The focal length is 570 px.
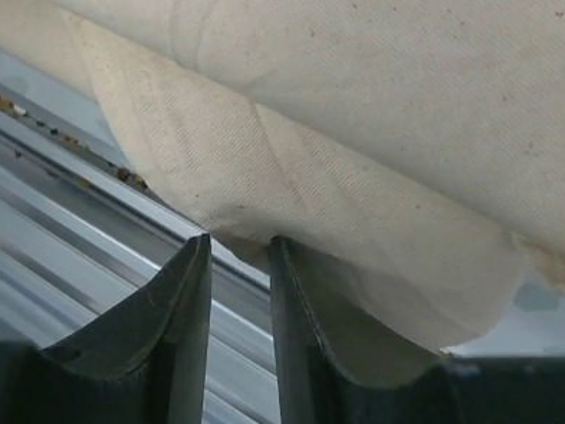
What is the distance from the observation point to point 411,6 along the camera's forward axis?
0.305 ft

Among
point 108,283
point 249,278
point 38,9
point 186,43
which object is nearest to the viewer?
point 186,43

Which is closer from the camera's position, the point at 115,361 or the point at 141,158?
the point at 115,361

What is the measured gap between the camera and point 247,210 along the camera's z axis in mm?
138

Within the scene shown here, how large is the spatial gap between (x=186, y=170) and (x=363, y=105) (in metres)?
0.05

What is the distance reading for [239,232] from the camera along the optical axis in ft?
0.48

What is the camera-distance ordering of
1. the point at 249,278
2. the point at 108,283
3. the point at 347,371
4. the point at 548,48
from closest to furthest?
1. the point at 347,371
2. the point at 548,48
3. the point at 249,278
4. the point at 108,283

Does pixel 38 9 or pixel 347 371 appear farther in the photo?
pixel 38 9

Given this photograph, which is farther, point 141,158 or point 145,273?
point 145,273

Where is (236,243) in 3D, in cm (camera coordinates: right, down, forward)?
(-1.2, 0.8, 15.0)

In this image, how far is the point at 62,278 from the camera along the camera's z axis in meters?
0.27

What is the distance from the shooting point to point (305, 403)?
0.09 meters

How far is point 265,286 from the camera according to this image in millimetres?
232

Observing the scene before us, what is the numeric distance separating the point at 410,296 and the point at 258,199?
4.3cm

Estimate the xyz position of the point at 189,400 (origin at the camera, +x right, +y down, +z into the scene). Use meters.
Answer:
(-0.019, 0.038, 0.115)

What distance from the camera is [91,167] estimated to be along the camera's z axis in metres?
0.24

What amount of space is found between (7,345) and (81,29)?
0.12 meters

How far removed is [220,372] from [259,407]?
2.2 centimetres

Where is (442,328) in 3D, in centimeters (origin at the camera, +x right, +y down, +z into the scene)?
(3.9, 2.8, 14.3)

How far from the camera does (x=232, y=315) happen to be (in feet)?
0.78

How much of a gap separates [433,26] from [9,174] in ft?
0.75

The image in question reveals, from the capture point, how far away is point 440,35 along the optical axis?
0.09 m
